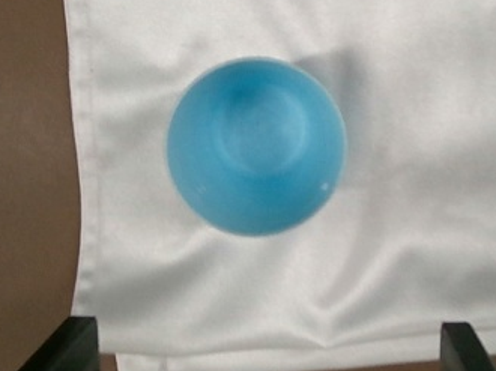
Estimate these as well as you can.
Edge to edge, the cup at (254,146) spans 8 cm.
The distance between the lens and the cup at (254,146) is 24 cm.
